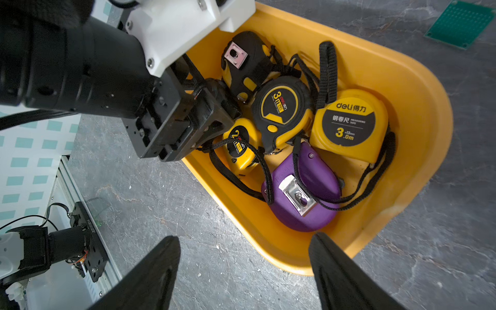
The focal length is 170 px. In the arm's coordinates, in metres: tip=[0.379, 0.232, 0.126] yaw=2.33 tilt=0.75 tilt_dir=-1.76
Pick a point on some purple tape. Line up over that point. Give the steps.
Purple tape: pixel (302, 193)
Where the gripper would land: (286, 216)
Error right in the image ≈ 0.016 m
Error up in the image ≈ 0.022 m
Image right, in the arm's axes = (cos(yaw), sin(yaw)) = (cos(2.33), sin(2.33)) = (-0.688, 0.725)
Image up, in the arm's axes = (-sin(yaw), cos(yaw)) = (-0.725, -0.688)
Move = error right × image right + error up × image up = 0.016 × (-0.688, 0.725) + 0.022 × (-0.725, -0.688) = (-0.027, -0.004) m
New position = tip + move = (0.379, 0.232) + (-0.027, -0.004) = (0.352, 0.228) m
Distance to move = √((-0.027)² + (-0.004)²) = 0.027 m
Lined up before moving (within 0.02 m)? 0.027 ≥ 0.02, so no
